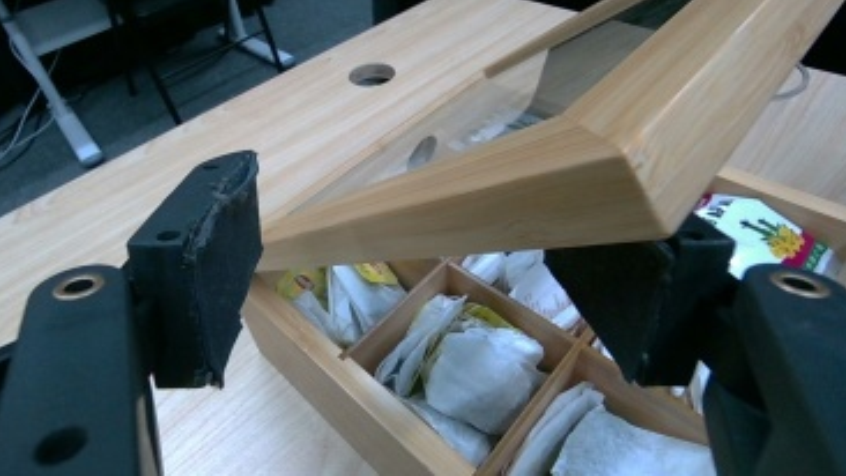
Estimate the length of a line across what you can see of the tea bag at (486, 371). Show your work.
Actual size: about 4.3 cm
Edges: (462, 419), (508, 328)
Apparent size = sqrt((508 - 462)^2 + (419 - 328)^2) = 102 px
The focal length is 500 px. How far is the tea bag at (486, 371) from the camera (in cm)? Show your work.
Distance = focal length * actual size / apparent size = 500 * 4.3 / 102 = 21.1 cm
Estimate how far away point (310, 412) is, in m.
0.271
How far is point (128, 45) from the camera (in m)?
2.000
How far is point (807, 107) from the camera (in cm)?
42.1
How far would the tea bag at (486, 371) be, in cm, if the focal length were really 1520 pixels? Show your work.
Distance = focal length * actual size / apparent size = 1520 * 4.3 / 102 = 64.1 cm
